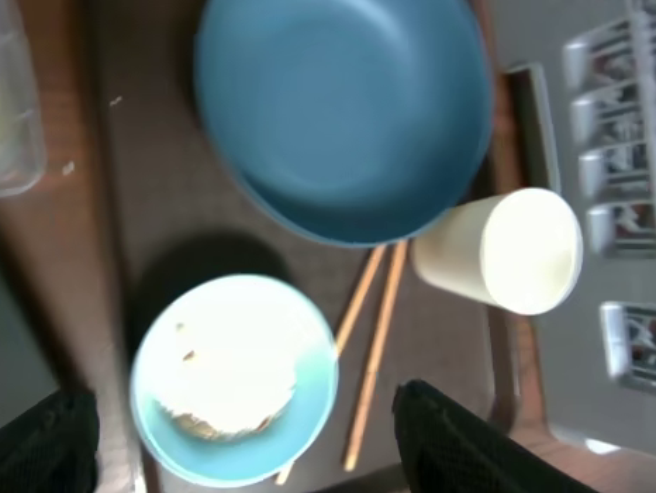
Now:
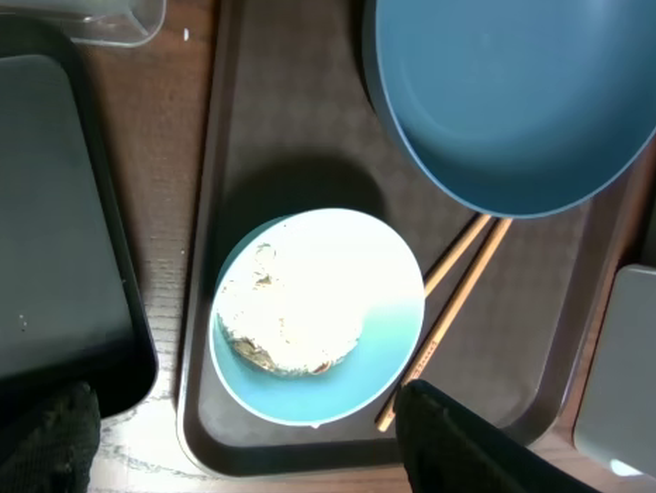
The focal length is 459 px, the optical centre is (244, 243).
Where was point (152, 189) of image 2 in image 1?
[69, 301]
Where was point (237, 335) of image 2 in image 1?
[176, 414]
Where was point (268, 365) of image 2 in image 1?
[209, 435]
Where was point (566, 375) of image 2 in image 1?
[512, 369]
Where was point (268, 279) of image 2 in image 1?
[191, 354]
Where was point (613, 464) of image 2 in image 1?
[589, 444]
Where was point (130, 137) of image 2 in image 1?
[39, 263]
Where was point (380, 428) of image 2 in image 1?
[347, 468]
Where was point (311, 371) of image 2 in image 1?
[254, 429]
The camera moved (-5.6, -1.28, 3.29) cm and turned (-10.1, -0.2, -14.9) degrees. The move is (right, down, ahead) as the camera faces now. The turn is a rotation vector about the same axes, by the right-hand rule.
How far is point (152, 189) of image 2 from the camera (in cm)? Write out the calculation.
Same point in image 1: (69, 301)
Lens distortion: small
Corrected for the turn = (69, 301) rotated by (10.1, 0.2, 14.9) degrees = (72, 174)
Parallax in x = 72 - 152 = -80 px
Pixels from centre = 72 - 244 = -172 px
Depth = (focal length * move right - pixels from centre * move ahead) / parallax = (459 * (-5.6) - (-172) * 3.29) / (-80) = (-2570.4 - (-565.88)) / (-80) = -2004.52 / (-80) = 25.1 cm
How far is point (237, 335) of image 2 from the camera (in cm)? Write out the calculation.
Same point in image 1: (176, 414)
Lens distortion: small
Corrected for the turn = (176, 414) rotated by (10.1, 0.2, 14.9) degrees = (151, 306)
Parallax in x = 151 - 237 = -86 px
Pixels from centre = 151 - 244 = -93 px
Depth = (focal length * move right - pixels from centre * move ahead) / parallax = (459 * (-5.6) - (-93) * 3.29) / (-86) = (-2570.4 - (-305.97)) / (-86) = -2264.43 / (-86) = 26.3 cm
